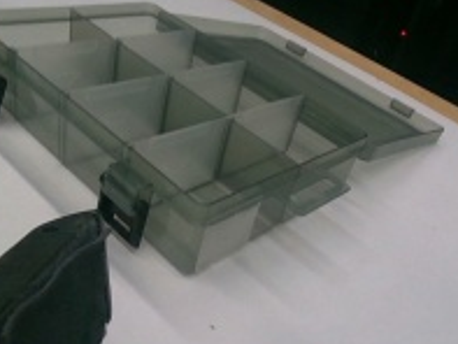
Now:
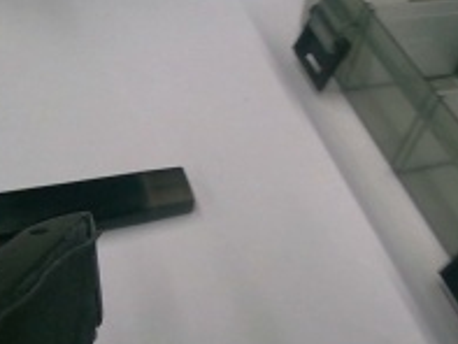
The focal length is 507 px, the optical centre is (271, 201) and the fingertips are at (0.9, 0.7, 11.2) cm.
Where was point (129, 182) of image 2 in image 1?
out of view
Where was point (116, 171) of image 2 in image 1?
out of view
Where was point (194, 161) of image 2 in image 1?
out of view
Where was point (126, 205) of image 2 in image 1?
out of view
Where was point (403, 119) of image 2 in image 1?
[54, 122]
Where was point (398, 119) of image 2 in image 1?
[54, 124]
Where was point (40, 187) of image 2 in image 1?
out of view
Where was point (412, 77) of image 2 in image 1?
[49, 90]
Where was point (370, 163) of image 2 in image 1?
[44, 162]
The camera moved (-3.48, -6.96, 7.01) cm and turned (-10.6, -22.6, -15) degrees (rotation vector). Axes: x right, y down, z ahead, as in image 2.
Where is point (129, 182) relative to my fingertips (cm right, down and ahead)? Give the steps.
In image 1: out of view, so can't triangulate
Depth by eye: about 16.5 cm
Right of the camera = (x - centre x) * depth / focal length = (129 - 271) * 16.5 / 507 = -4.6 cm
Down from the camera = (y - centre y) * depth / focal length = (182 - 201) * 16.5 / 507 = -0.6 cm
From the fingertips = (right, down, depth) - fingertips = (-4.6, -0.6, 16.5) - (0.9, 0.7, 11.2) = (-5.5, -1.3, 5.3) cm
Is that point where the fingertips would close? no
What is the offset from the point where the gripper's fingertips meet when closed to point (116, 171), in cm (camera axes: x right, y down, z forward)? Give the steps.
In image 1: out of view, so can't triangulate
Depth by eye: about 17.7 cm
Right of the camera = (x - centre x) * depth / focal length = (116 - 271) * 17.7 / 507 = -5.4 cm
Down from the camera = (y - centre y) * depth / focal length = (171 - 201) * 17.7 / 507 = -1.0 cm
From the fingertips = (right, down, depth) - fingertips = (-5.4, -1.0, 17.7) - (0.9, 0.7, 11.2) = (-6.3, -1.7, 6.5) cm
Is that point where the fingertips would close? no
